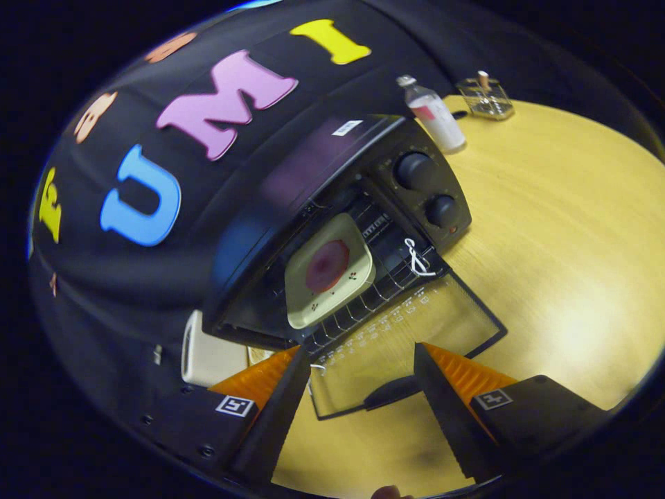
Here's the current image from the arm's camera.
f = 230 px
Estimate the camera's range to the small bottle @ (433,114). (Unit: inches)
It's 11.3 in away.
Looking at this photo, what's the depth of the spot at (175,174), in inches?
It's about 19.7 in away.
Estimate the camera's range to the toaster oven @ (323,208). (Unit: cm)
I'd estimate 17.2 cm.
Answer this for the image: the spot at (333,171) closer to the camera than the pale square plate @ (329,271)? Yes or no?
Yes
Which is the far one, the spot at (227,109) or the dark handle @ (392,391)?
I think the spot at (227,109).
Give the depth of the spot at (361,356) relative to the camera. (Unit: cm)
Somewhere near 27.0 cm.
